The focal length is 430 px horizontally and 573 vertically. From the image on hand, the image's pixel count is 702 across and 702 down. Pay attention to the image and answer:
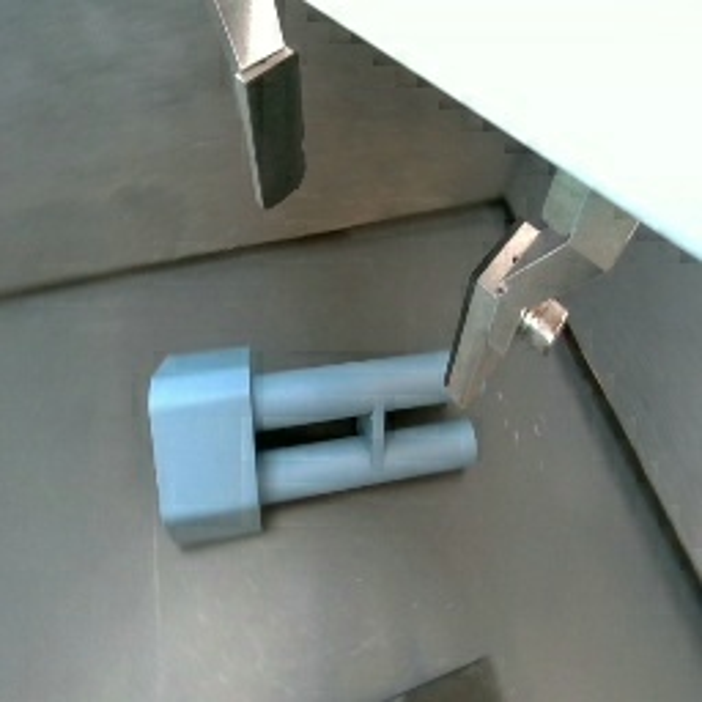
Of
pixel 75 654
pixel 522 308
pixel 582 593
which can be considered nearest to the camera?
pixel 522 308

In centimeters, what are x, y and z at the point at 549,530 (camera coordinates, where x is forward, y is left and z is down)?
(21.8, -10.6, 6.9)

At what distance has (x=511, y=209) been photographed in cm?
30.5

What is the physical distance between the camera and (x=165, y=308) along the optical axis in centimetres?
26.5

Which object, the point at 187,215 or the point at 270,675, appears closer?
the point at 270,675

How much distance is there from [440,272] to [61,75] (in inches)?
9.55

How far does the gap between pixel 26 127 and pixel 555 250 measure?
283mm

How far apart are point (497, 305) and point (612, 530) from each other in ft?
0.556

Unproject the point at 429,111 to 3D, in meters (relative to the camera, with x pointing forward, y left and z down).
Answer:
(0.284, -0.058, -0.120)

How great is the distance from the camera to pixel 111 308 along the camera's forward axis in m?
0.263

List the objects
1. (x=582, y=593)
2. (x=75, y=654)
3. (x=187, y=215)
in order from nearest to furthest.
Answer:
1. (x=75, y=654)
2. (x=582, y=593)
3. (x=187, y=215)

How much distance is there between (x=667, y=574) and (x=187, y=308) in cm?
28.4

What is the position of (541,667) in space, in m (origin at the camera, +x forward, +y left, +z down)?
(0.192, -0.090, 0.108)

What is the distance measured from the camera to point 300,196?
0.917ft

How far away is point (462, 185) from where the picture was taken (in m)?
0.301

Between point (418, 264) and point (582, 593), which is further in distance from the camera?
point (418, 264)

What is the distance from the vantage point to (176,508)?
0.178 metres

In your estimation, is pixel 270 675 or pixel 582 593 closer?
pixel 270 675

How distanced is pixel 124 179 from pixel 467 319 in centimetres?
22.7

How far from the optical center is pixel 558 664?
0.192 meters

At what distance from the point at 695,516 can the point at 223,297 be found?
10.60 inches

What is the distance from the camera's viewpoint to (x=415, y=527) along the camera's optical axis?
21.6 cm

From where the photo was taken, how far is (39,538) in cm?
20.5
